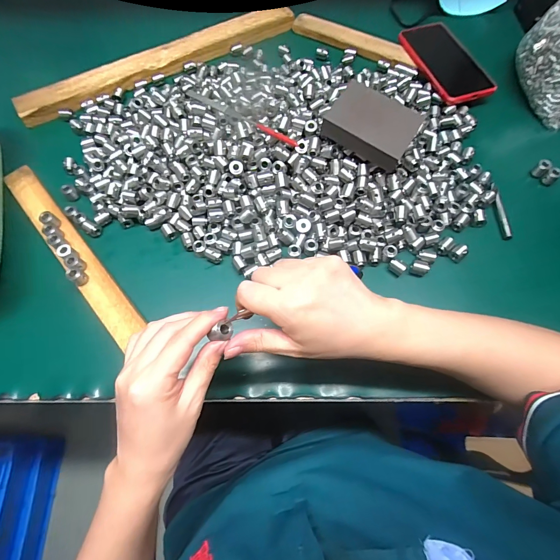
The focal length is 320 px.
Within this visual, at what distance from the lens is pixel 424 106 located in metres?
0.449

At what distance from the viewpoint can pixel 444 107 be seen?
46.0 centimetres

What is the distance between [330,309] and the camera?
23.7 centimetres

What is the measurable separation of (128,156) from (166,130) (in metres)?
0.062

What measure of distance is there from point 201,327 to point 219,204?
202mm

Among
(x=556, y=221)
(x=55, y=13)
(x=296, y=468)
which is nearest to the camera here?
(x=296, y=468)

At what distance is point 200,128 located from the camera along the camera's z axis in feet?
1.354

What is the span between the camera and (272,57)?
1.671 ft

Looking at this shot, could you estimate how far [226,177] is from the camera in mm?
399

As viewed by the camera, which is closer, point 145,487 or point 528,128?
point 145,487

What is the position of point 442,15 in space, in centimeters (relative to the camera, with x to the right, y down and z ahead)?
(28.1, -45.8, 55.5)

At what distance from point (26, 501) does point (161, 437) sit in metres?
0.971

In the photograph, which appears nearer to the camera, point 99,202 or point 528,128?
point 99,202

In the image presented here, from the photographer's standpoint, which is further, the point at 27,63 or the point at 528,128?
the point at 27,63

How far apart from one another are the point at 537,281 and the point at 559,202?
118mm

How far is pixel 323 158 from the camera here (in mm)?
389

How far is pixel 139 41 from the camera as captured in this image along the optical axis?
2.398ft

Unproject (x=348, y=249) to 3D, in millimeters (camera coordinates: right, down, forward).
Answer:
(80, -36, 376)

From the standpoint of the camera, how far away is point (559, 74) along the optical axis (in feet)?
1.363

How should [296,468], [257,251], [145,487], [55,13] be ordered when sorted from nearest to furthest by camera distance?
[145,487], [296,468], [257,251], [55,13]

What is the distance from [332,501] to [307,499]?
20 mm

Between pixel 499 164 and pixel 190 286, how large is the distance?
56.8 centimetres

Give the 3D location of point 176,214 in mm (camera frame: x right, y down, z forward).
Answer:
(-128, -81, 398)
